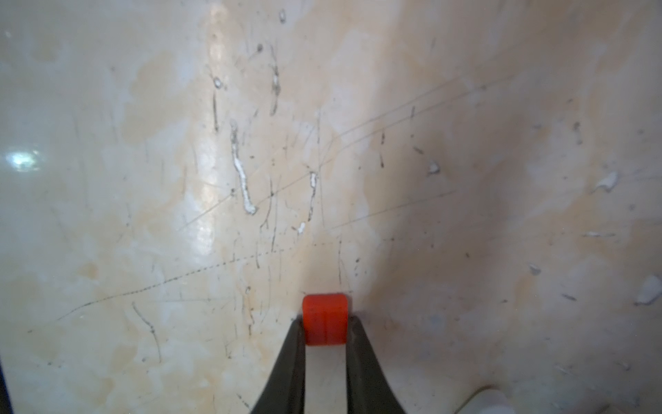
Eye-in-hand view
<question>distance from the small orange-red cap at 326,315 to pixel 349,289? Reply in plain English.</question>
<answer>The distance from the small orange-red cap at 326,315 to pixel 349,289 is 1.3 centimeters.</answer>
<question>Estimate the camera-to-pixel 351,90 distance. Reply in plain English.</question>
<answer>Pixel 351,90 sits 6.9 centimeters from the camera.</answer>
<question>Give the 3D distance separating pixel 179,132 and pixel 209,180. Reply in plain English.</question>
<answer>As the crow flies, pixel 179,132 to pixel 209,180 is 1.6 centimeters.</answer>
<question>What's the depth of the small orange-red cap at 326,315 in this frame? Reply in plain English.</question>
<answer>The small orange-red cap at 326,315 sits 8.9 centimeters from the camera.</answer>
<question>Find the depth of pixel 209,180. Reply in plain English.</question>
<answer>Relative to the camera, pixel 209,180 sits at a depth of 7.7 centimeters.</answer>
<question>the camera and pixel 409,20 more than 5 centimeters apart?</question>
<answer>yes</answer>
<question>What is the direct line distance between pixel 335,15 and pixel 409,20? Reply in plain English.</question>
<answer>The real-world distance between pixel 335,15 and pixel 409,20 is approximately 2.1 centimeters.</answer>
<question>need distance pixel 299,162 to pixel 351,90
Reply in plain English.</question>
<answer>Straight-line distance, pixel 299,162 to pixel 351,90: 2.6 centimeters.</answer>
